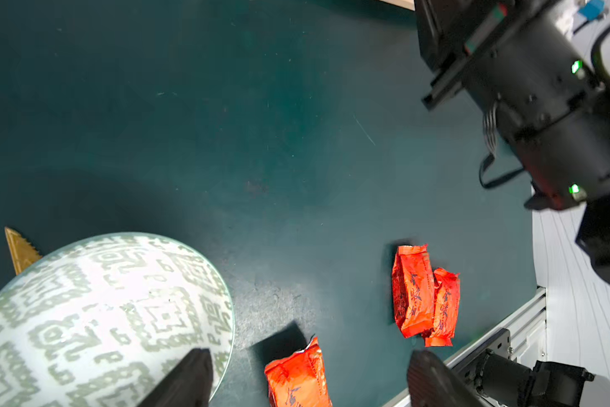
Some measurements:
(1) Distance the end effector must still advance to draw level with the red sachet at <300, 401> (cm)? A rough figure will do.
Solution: 8 cm
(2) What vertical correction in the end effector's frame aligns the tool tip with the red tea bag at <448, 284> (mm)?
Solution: down by 163 mm
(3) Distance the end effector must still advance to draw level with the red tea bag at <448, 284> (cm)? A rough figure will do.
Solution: 23 cm
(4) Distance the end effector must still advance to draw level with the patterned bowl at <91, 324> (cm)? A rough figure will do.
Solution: 6 cm
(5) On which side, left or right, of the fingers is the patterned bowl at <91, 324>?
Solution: left
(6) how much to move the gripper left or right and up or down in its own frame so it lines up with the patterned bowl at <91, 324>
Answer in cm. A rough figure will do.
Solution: left by 14 cm; down by 5 cm
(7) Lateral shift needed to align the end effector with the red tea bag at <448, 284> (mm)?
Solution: right by 180 mm
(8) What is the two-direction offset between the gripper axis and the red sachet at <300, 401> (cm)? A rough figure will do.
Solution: left by 1 cm; down by 16 cm
